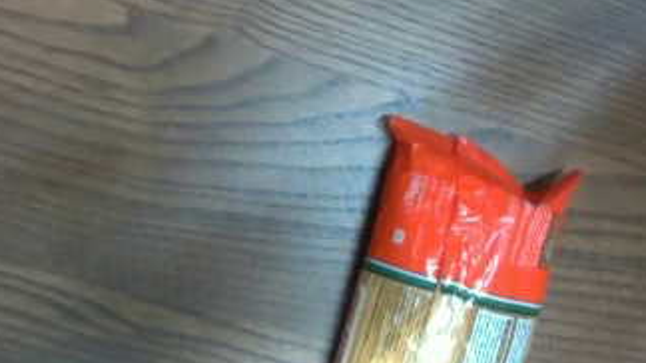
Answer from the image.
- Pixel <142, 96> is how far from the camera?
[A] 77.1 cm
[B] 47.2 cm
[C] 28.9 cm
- C
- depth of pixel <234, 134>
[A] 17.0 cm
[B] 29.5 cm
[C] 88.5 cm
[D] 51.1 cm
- B
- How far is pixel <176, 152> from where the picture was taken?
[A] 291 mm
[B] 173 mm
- A
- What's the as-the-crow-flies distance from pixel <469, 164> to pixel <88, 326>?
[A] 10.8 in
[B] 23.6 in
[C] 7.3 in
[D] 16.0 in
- C
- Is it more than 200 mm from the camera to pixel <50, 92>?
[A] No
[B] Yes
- B
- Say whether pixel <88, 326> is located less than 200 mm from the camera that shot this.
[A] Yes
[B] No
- B
